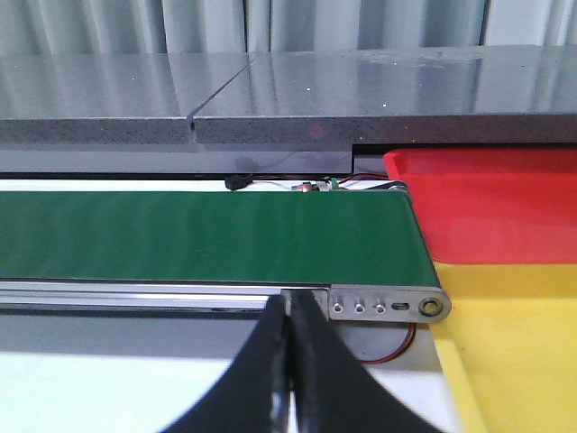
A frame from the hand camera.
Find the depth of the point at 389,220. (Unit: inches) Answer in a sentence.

The point at 389,220 sits about 15.0 inches away.

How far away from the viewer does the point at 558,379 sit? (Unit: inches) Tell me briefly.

Roughly 12.2 inches.

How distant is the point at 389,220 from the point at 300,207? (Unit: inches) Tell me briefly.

Approximately 3.2 inches.

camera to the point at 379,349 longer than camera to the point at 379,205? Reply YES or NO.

NO

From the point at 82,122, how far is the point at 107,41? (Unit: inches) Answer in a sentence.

The distance is about 28.0 inches.

